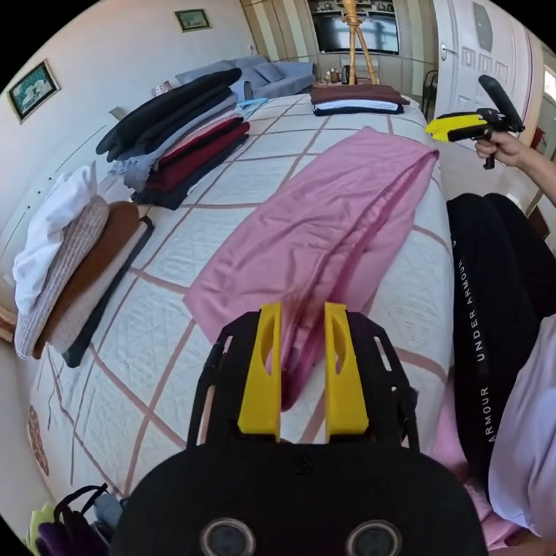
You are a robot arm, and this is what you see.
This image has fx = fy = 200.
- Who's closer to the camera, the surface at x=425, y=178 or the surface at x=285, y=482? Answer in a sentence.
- I'd say the surface at x=285, y=482.
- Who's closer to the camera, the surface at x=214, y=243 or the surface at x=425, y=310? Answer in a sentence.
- I'd say the surface at x=425, y=310.
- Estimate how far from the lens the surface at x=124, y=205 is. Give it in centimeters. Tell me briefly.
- About 33.6 cm from the camera.
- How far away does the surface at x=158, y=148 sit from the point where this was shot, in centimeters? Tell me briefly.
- About 33.4 cm.
